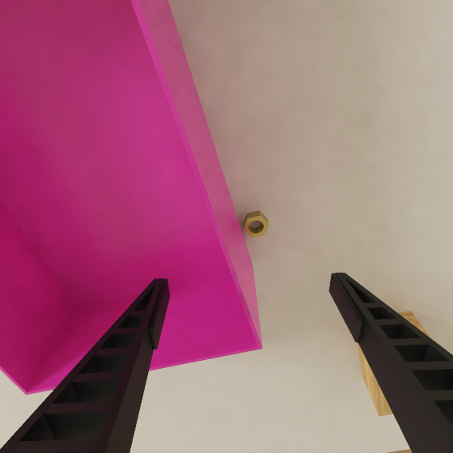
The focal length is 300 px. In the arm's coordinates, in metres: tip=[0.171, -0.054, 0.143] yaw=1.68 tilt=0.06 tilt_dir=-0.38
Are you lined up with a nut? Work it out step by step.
Nut: pixel (256, 230)
Spot straight below the gripper: (242, 208)
Gap right in the image ≈ 0.009 m
Gap up in the image ≈ -0.015 m
Image right, in the arm's axes = (cos(yaw), sin(yaw)) = (cos(1.68), sin(1.68)) = (-0.109, 0.994)
Image up, in the arm's axes = (-sin(yaw), cos(yaw)) = (-0.994, -0.109)
Move = gap right · image right + gap up · image up = 0.009 · (-0.109, 0.994) + (-0.015) · (-0.994, -0.109) = (0.014, 0.011) m
Goal = tip + move = (0.171, -0.054) + (0.014, 0.011) = (0.185, -0.043) m
Distance to move = √(0.014² + 0.011²) = 0.018 m
Lined up (within 0.02 m)? 0.018 < 0.02, so yes
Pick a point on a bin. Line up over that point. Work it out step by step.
Bin: pixel (110, 192)
Spot straight below the gripper: (242, 208)
Gap right in the image ≈ -0.091 m
Gap up in the image ≈ 0.016 m
Image right, in the arm's axes = (cos(yaw), sin(yaw)) = (cos(1.68), sin(1.68)) = (-0.109, 0.994)
Image up, in the arm's axes = (-sin(yaw), cos(yaw)) = (-0.994, -0.109)
Move = gap right · image right + gap up · image up = -0.091 · (-0.109, 0.994) + 0.016 · (-0.994, -0.109) = (-0.006, -0.092) m
Goal = tip + move = (0.171, -0.054) + (-0.006, -0.092) = (0.165, -0.146) m
Distance to move = √((-0.006)² + (-0.092)²) = 0.092 m
Already lined up (within 0.02 m)? 0.092 ≥ 0.02, so no
